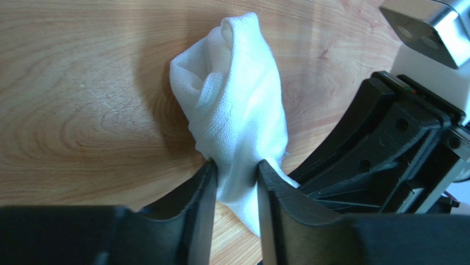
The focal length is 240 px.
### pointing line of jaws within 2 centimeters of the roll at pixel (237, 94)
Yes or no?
No

